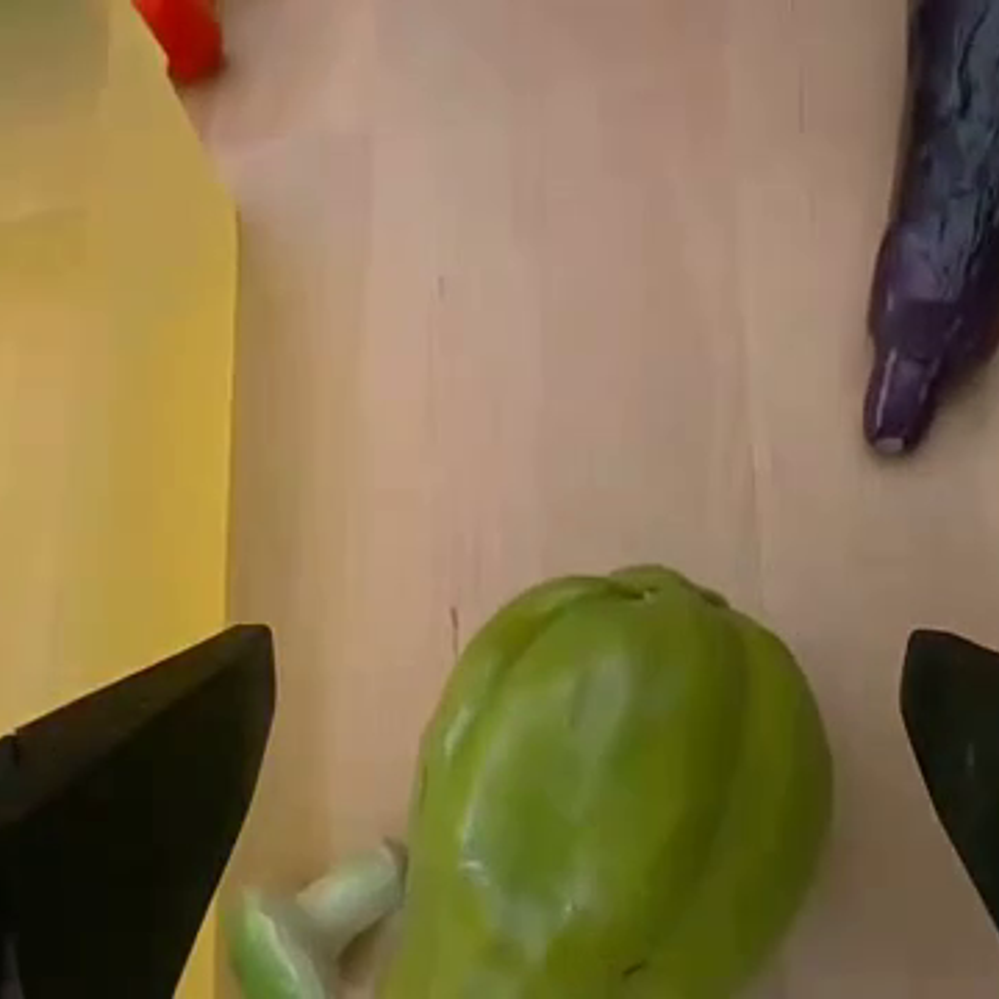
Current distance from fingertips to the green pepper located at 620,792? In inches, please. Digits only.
1.3

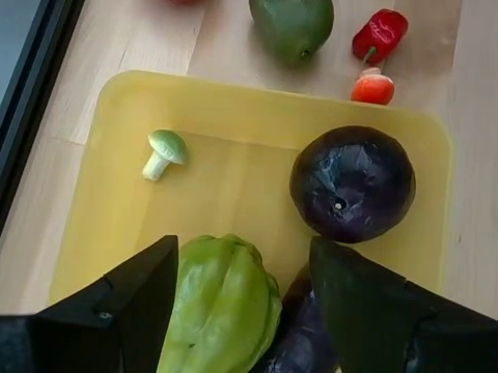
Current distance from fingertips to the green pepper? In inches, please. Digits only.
2.8

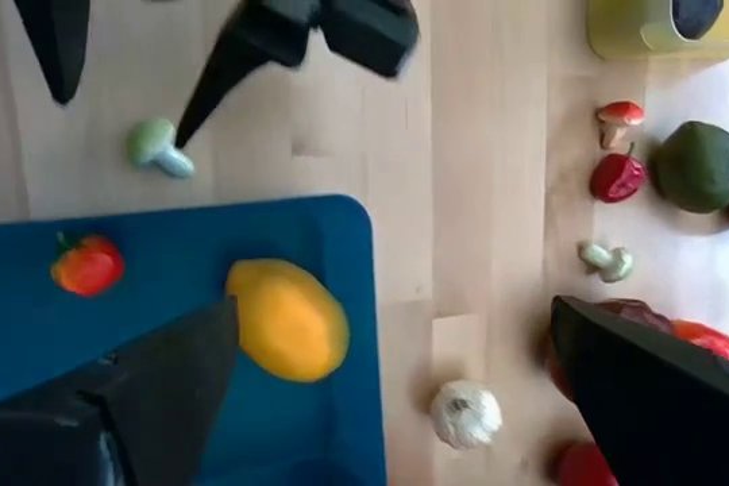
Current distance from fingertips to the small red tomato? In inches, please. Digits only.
7.3

